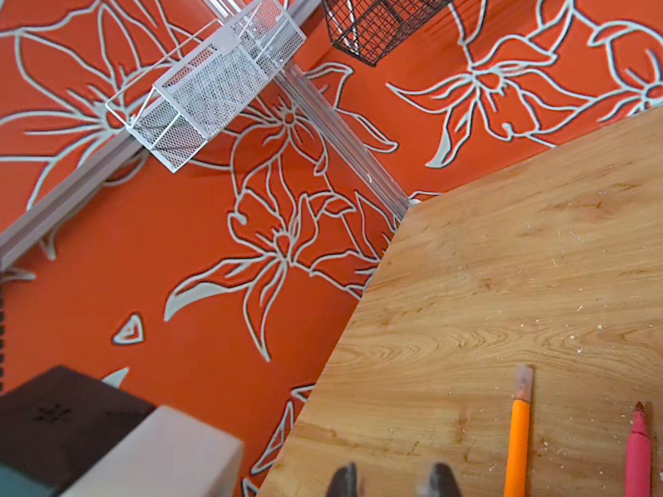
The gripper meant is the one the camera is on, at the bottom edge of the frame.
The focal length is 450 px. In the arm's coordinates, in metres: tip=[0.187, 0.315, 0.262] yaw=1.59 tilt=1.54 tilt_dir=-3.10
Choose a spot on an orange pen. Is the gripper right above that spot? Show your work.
Orange pen: at (516, 455)
Going straight down, the gripper lands at: (387, 489)
Error right in the picture ≈ -0.080 m (measured parallel to the ground, though from here the point appears right of the landing spot)
Error up in the picture ≈ 0.182 m
Picture right, in the arm's axes = (cos(yaw), sin(yaw)) = (cos(1.59), sin(1.59)) = (-0.019, 1.000)
Picture up, in the arm's axes = (-sin(yaw), cos(yaw)) = (-1.000, -0.019)
Move = error right × picture right + error up × picture up = -0.080 × (-0.019, 1.000) + 0.182 × (-1.000, -0.019) = (-0.180, -0.083) m
Goal = tip + move = (0.187, 0.315) + (-0.180, -0.083) = (0.007, 0.232) m
Length of the move = √((-0.180)² + (-0.083)²) = 0.198 m
Lined up (within 0.02 m)? 0.198 ≥ 0.02, so no
